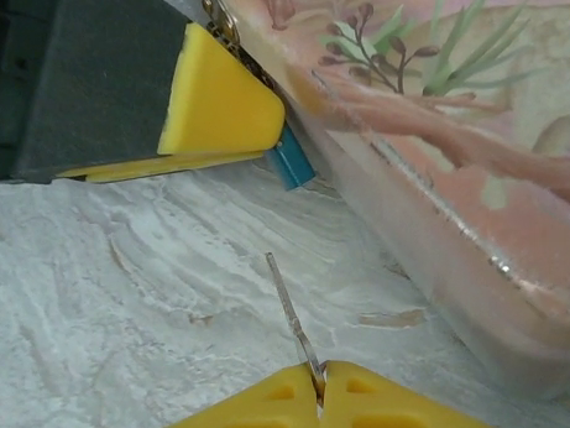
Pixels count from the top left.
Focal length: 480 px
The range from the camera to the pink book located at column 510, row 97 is 8.8 cm.
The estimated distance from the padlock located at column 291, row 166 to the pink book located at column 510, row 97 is 7.5 cm.
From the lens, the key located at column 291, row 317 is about 18.8 cm away.
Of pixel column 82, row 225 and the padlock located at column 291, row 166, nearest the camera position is the padlock located at column 291, row 166.
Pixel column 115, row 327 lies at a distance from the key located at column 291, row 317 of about 8.5 cm.
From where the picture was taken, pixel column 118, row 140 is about 12.3 cm away.
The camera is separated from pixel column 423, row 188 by 8.8 cm.
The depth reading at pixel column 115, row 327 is 22.1 cm.
